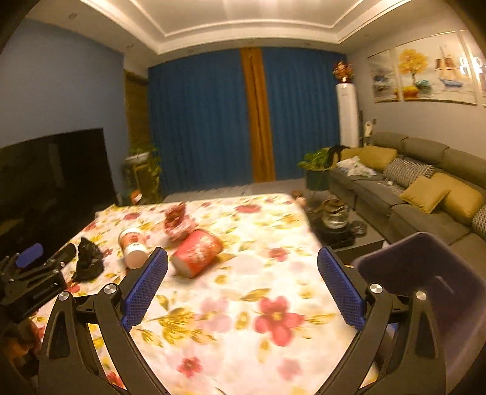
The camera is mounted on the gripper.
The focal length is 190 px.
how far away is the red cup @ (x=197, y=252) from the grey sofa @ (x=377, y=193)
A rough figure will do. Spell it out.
sixty-seven inches
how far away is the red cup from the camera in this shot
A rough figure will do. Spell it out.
twelve inches
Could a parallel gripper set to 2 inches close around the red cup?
no
